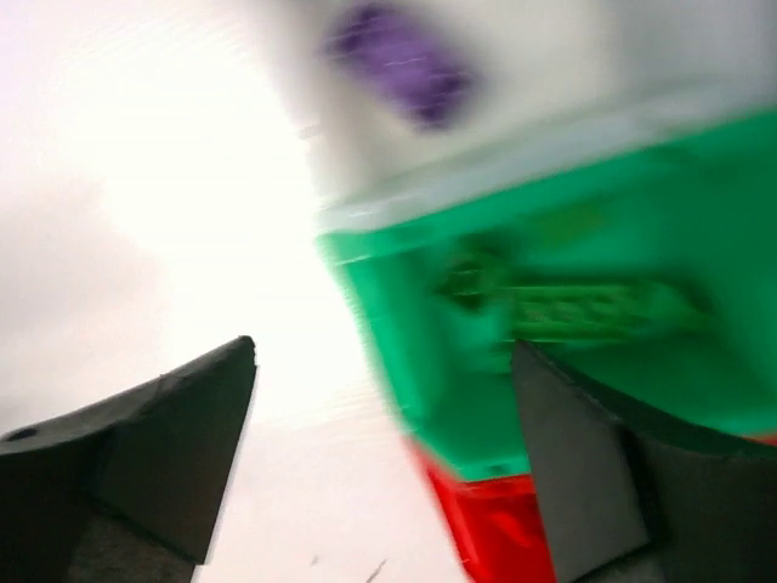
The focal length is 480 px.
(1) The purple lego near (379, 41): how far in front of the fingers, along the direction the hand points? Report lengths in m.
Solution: 0.135
